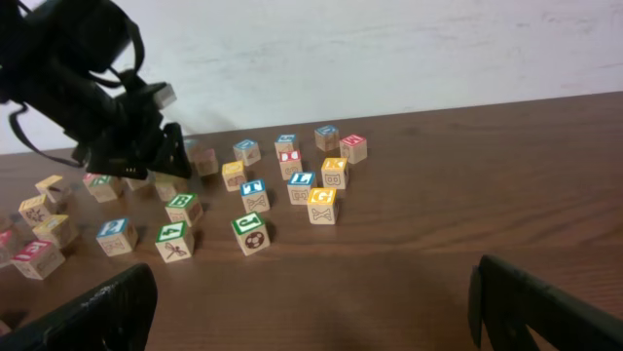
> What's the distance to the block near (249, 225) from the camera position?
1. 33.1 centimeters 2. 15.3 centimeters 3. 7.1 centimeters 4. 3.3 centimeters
1
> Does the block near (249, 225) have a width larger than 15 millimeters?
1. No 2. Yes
2
